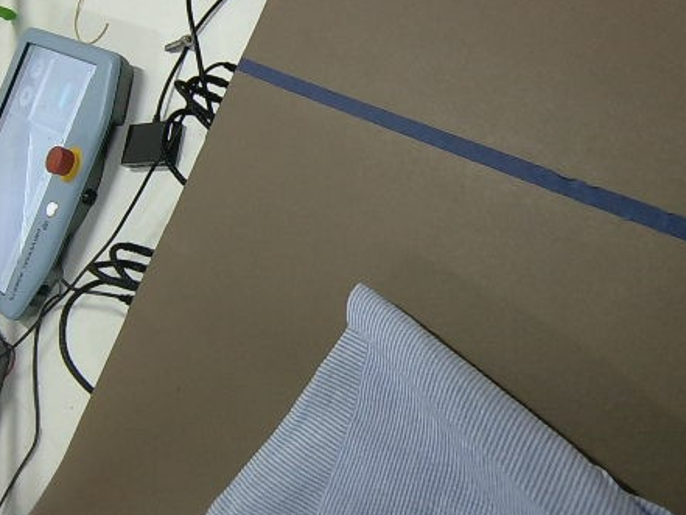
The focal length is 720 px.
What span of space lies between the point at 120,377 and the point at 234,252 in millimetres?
128

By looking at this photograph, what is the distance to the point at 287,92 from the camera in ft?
1.59

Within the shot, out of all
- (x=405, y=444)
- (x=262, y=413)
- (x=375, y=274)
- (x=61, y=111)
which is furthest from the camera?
(x=61, y=111)

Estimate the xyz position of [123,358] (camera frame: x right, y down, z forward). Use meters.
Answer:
(-0.155, 0.071, 0.528)

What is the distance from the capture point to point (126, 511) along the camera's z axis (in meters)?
0.49

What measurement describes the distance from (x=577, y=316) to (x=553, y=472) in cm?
7.5

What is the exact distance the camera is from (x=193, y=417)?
0.48 metres

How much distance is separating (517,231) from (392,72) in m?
0.14

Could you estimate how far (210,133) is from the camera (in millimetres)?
523

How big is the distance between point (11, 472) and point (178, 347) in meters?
0.38

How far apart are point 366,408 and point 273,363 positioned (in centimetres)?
7.7

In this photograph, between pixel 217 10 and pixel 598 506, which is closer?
pixel 598 506

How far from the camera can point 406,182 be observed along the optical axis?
41.2 centimetres

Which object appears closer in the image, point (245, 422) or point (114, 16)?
point (245, 422)

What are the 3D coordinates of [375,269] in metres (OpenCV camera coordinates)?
(0.019, 0.007, 0.412)

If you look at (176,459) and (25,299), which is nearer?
(176,459)

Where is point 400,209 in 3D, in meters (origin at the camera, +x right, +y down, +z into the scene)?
(0.033, -0.028, 0.411)

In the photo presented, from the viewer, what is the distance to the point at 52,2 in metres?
0.93

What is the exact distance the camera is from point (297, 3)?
497 millimetres

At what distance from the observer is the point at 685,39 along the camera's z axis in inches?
13.00

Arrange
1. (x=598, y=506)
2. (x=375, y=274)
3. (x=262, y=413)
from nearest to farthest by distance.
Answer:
1. (x=598, y=506)
2. (x=375, y=274)
3. (x=262, y=413)

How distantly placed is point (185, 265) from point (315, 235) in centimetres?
11.4

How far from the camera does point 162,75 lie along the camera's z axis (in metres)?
0.75
